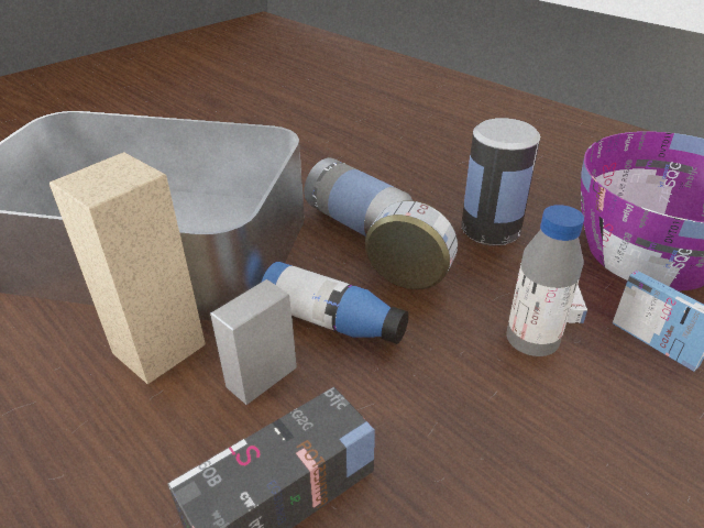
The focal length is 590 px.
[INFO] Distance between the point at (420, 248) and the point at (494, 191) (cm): 11 cm
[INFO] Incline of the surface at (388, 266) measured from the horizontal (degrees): 90 deg
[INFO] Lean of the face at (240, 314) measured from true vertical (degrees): 90 deg
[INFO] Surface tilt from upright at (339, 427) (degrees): 90 deg
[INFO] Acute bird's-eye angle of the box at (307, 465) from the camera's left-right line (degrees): 37 deg
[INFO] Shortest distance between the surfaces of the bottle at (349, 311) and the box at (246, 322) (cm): 4 cm
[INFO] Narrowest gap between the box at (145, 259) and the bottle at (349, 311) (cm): 6 cm
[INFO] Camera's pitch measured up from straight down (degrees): 52 deg
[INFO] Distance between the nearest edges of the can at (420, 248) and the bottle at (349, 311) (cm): 5 cm
